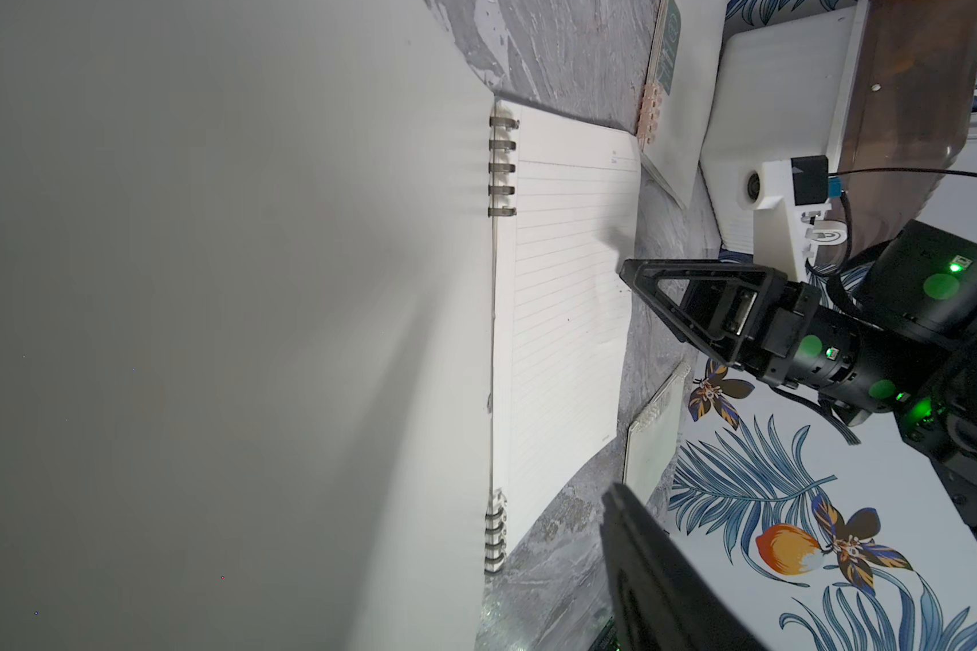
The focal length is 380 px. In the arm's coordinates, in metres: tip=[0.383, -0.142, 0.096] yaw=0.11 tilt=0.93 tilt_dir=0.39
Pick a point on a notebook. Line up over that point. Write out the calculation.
Notebook: pixel (561, 165)
Going straight down, the gripper lands at: (335, 398)
Offset right in the picture ~ 0.151 m
Offset up in the picture ~ 0.083 m
Picture right, in the arm's axes = (cos(yaw), sin(yaw)) = (cos(0.11), sin(0.11)) = (0.994, 0.110)
Picture up, in the arm's axes = (-sin(yaw), cos(yaw)) = (-0.110, 0.994)
Move = offset right * picture right + offset up * picture up = 0.151 * (0.994, 0.110) + 0.083 * (-0.110, 0.994) = (0.141, 0.099) m
Target = tip + move = (0.383, -0.142) + (0.141, 0.099) = (0.524, -0.043) m
Distance to move = sqrt(0.141**2 + 0.099**2) = 0.172 m
Lined up to begin with (within 0.02 m)? 0.172 >= 0.02, so no
